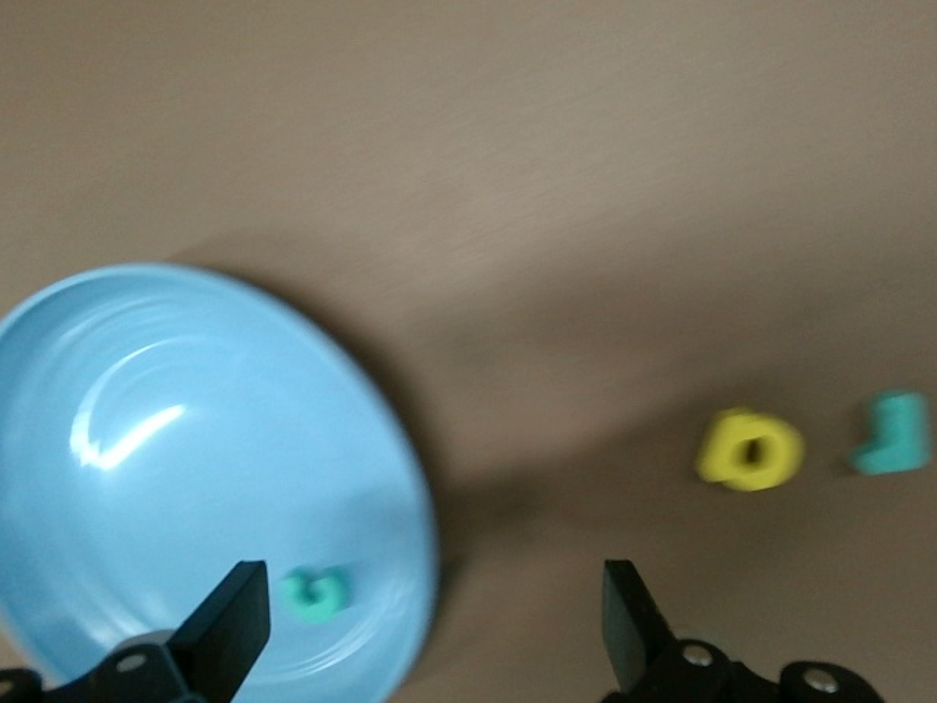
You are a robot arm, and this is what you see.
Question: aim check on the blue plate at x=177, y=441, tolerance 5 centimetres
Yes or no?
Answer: No

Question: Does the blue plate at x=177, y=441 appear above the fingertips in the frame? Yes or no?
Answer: Yes

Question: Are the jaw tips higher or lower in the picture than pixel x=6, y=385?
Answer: Lower

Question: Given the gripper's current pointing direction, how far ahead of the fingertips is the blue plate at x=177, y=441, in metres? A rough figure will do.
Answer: Around 0.06 metres

